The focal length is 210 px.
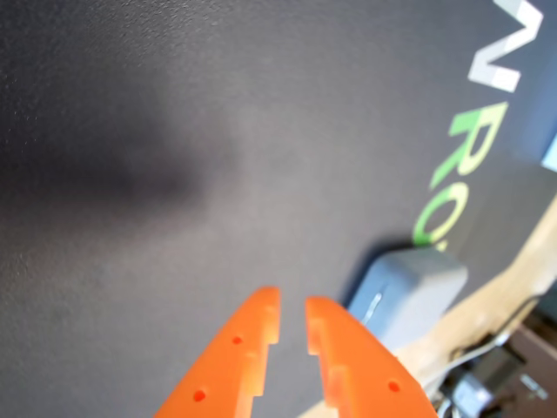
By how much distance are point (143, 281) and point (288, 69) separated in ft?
0.49

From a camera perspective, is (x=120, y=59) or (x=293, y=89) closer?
(x=120, y=59)

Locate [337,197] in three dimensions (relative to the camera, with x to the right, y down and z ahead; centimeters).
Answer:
(5.2, -0.9, 17.0)

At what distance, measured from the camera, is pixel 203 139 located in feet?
0.37

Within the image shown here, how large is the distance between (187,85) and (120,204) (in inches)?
2.62

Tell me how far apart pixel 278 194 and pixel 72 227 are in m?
0.11

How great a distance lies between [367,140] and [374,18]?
71 millimetres

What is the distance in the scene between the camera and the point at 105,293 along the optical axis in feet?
0.40

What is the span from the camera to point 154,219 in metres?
0.12

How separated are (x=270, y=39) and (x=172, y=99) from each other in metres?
0.06

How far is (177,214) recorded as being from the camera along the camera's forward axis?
4.80 inches

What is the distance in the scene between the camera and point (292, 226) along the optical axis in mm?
163

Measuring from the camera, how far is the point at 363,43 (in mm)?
128

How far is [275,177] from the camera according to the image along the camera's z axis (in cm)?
13.9

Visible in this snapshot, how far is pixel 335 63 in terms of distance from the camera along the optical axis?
0.411ft

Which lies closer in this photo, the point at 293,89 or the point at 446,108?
the point at 293,89

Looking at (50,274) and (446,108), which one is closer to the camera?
(50,274)

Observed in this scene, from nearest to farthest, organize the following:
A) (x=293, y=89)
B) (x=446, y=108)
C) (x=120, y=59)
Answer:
(x=120, y=59) < (x=293, y=89) < (x=446, y=108)

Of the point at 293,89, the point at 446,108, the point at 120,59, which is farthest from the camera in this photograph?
the point at 446,108

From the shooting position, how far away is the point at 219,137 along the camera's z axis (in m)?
0.12

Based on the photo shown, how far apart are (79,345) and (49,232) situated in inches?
3.10

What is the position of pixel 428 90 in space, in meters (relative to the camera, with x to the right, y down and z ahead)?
(0.122, -0.092, 0.165)

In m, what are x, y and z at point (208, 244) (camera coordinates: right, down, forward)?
(-0.041, 0.023, 0.138)
